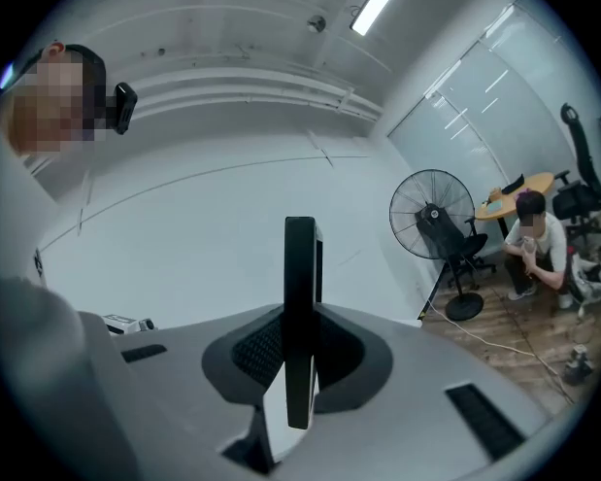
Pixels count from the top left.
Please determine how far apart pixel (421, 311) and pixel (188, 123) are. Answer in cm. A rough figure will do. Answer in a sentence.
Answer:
The distance of pixel (421, 311) from pixel (188, 123) is about 340 cm.
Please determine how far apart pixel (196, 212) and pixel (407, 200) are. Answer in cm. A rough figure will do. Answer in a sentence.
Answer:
The distance of pixel (196, 212) from pixel (407, 200) is about 174 cm.
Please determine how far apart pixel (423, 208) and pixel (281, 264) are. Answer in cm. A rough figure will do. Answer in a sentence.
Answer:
The distance of pixel (423, 208) from pixel (281, 264) is about 134 cm.
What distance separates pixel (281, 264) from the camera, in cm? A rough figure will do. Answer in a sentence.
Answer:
The depth of pixel (281, 264) is 99 cm.
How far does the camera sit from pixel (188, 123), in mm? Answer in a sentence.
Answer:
The distance from the camera to pixel (188, 123) is 1118 mm.
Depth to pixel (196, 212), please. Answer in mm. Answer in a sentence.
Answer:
In camera coordinates, pixel (196, 212) has a depth of 888 mm.
